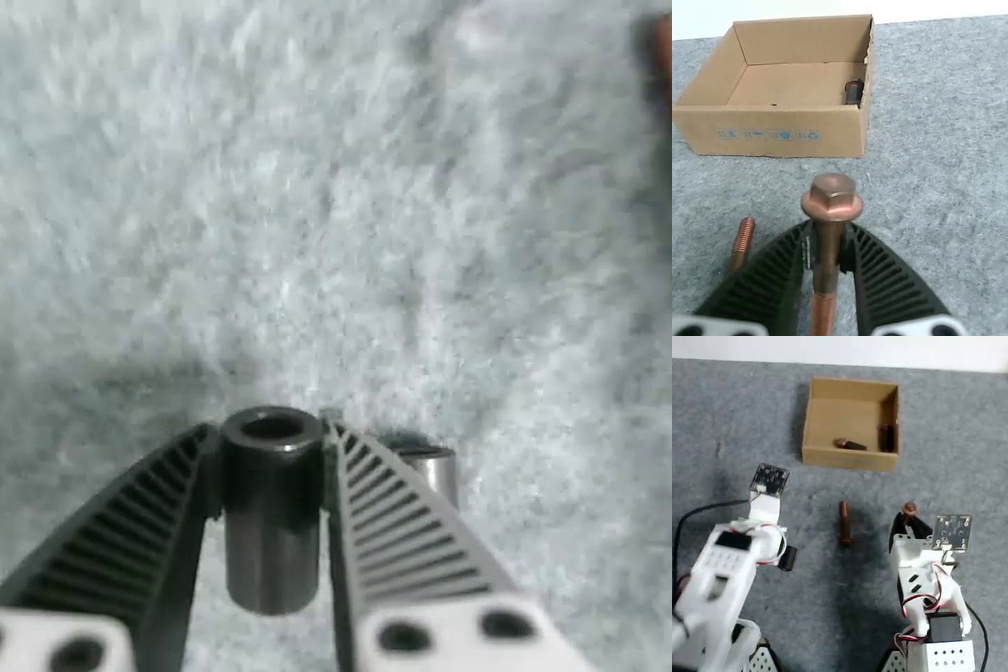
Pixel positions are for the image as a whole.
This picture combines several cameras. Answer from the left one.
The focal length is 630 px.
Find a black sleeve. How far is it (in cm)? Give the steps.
Position in the image: (272, 525)
Edges: (272, 406), (272, 615)
Span in pixels = 615 - 406 = 209 px
Real span ≈ 4.0 cm
Depth = focal length * real span / span in pixels = 630 * 4.0 / 209 = 12.1 cm
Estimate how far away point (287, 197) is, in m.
0.149
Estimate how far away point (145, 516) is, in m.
0.099
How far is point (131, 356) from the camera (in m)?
0.153
